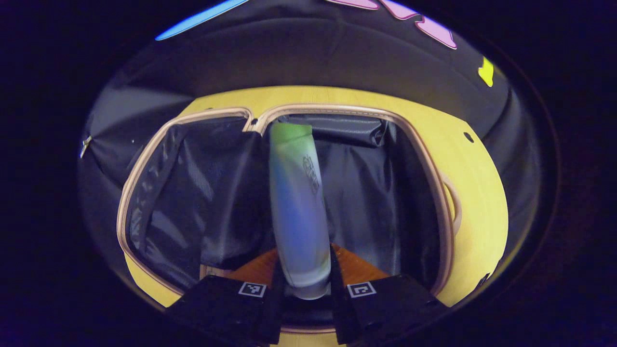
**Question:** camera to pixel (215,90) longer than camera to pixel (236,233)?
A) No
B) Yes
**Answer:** B

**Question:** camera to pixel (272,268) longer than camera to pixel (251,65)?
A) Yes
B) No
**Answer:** B

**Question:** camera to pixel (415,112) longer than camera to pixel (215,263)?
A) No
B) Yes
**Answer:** B

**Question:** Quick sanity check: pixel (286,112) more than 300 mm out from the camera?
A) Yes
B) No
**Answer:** B

